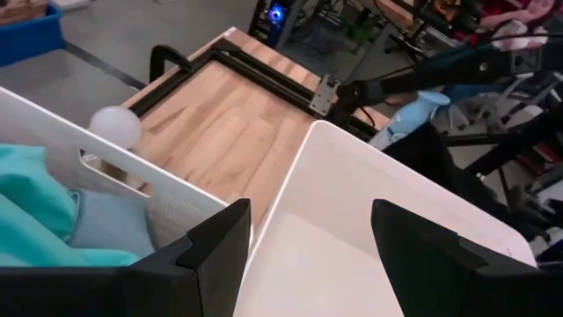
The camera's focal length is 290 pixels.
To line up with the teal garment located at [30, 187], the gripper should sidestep left.
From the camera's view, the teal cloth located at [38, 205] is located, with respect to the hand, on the left.
